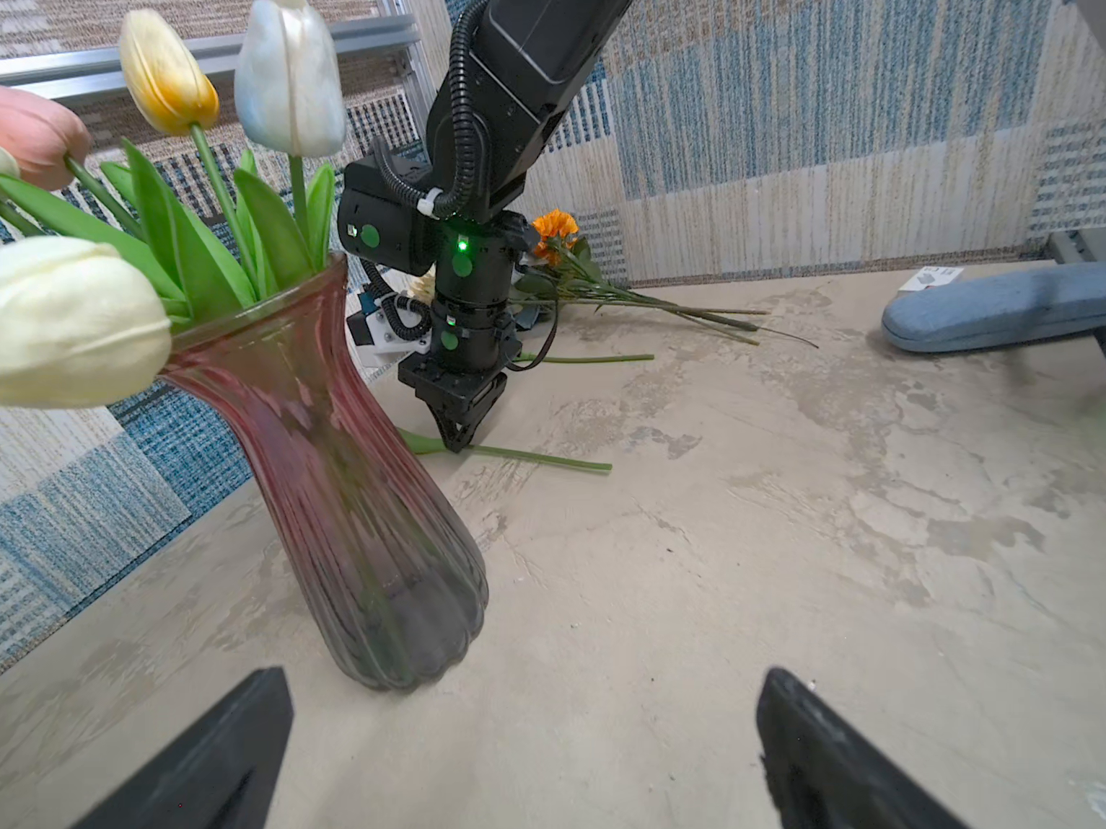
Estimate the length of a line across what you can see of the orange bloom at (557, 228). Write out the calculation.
Actual size: about 6.8 cm
Opposite edges: (535, 254), (570, 214)
Size in pixels = sqrt((570 - 535)^2 + (254 - 214)^2) = 53 px
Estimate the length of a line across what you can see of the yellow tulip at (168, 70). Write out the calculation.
Actual size: about 3.1 cm
Opposite edges: (131, 95), (192, 54)
Size in pixels = sqrt((192 - 131)^2 + (95 - 54)^2) = 73 px
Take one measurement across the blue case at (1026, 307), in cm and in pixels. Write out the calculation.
Actual size: about 5.1 cm
Opposite edges: (1020, 271), (1032, 340)
Size in pixels = sqrt((1032 - 1020)^2 + (340 - 271)^2) = 70 px
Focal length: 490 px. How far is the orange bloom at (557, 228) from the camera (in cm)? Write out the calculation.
Depth = focal length * actual size / size in pixels = 490 * 6.8 / 53 = 62.9 cm
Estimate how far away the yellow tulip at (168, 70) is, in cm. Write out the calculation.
Depth = focal length * actual size / size in pixels = 490 * 3.1 / 73 = 20.8 cm
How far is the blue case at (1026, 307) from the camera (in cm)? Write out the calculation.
Depth = focal length * actual size / size in pixels = 490 * 5.1 / 70 = 35.7 cm
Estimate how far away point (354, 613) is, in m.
0.250
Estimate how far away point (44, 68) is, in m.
0.398
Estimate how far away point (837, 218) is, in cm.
56.6
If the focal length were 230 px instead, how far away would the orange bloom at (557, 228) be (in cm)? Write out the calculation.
Depth = focal length * actual size / size in pixels = 230 * 6.8 / 53 = 29.5 cm
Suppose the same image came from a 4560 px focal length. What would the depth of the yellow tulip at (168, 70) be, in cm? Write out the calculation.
Depth = focal length * actual size / size in pixels = 4560 * 3.1 / 73 = 193.6 cm
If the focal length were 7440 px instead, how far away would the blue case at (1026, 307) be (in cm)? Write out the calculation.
Depth = focal length * actual size / size in pixels = 7440 * 5.1 / 70 = 542.1 cm
